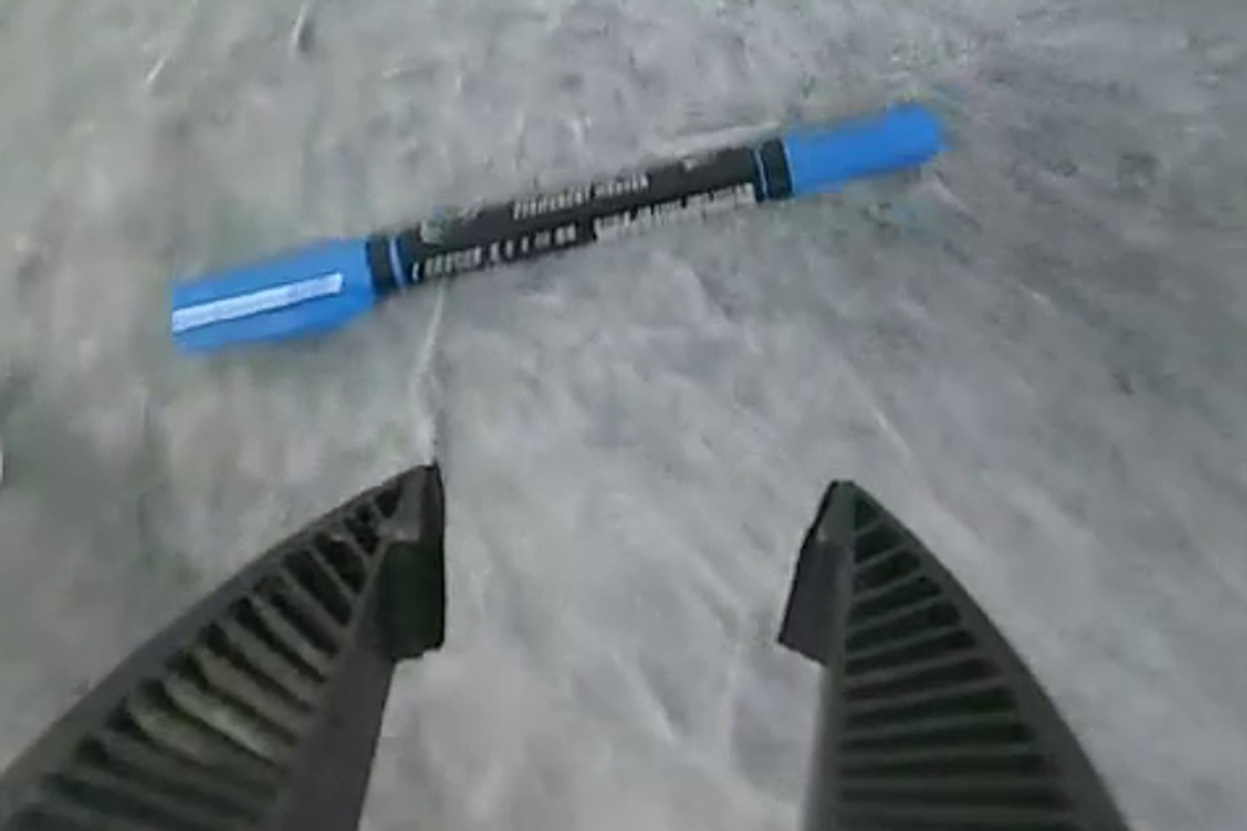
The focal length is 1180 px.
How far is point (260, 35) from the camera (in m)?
0.241
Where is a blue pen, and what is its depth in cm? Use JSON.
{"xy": [560, 228], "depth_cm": 22.2}
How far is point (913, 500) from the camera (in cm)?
20.6
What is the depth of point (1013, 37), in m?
0.215
